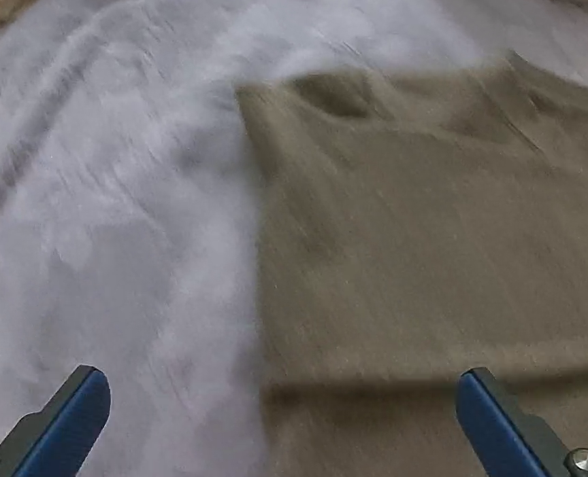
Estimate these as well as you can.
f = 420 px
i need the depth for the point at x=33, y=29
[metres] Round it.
0.24 m
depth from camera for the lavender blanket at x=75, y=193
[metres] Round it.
0.20 m
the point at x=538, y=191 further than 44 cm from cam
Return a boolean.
false
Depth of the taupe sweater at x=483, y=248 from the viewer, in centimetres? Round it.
19 cm
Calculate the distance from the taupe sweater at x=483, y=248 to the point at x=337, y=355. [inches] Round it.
4 in
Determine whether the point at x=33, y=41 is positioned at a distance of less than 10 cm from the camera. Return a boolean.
false
